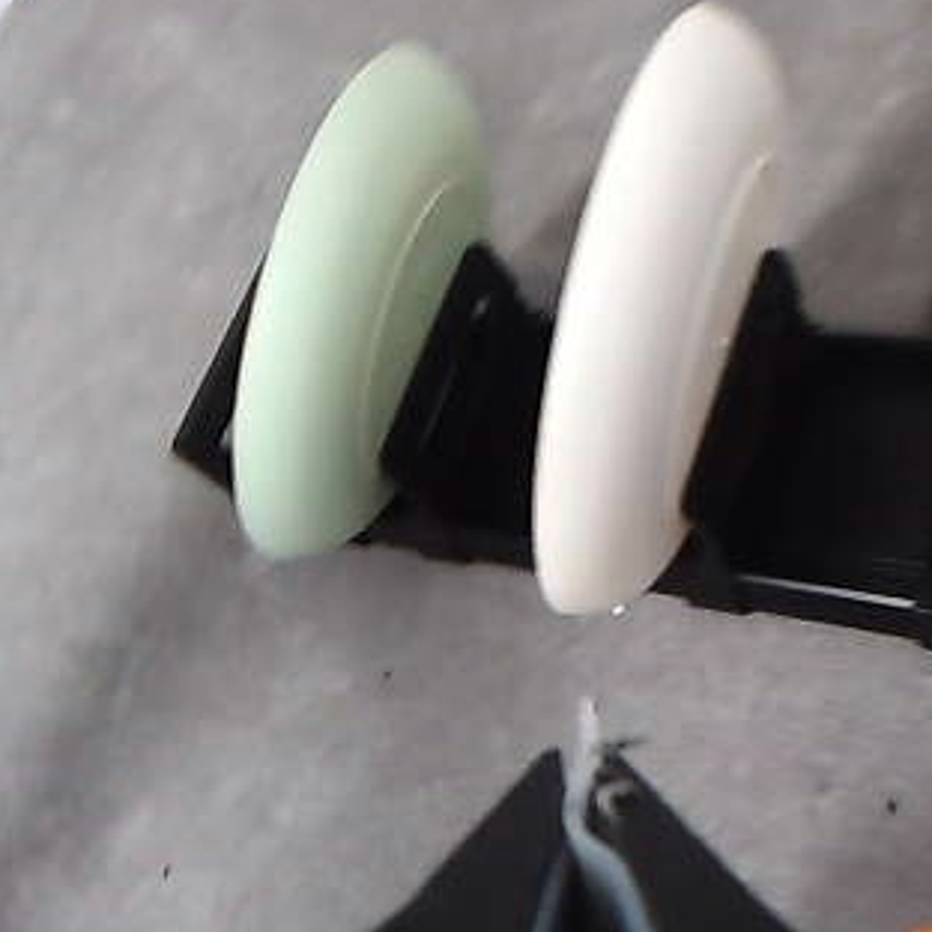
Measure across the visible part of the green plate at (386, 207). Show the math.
Real span ≈ 17.9 cm
Edge pixels: (266, 550), (439, 60)
Span in the image = sqrt((439 - 266)^2 + (550 - 60)^2) = 520 px
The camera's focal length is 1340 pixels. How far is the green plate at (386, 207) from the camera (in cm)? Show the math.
Distance from the camera = focal length * real span / span in the image = 1340 * 17.9 / 520 = 46.1 cm
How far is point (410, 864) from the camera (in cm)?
50.8
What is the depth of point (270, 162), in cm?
75.0
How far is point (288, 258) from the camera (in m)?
0.410
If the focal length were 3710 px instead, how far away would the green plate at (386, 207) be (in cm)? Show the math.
Distance from the camera = focal length * real span / span in the image = 3710 * 17.9 / 520 = 127.7 cm
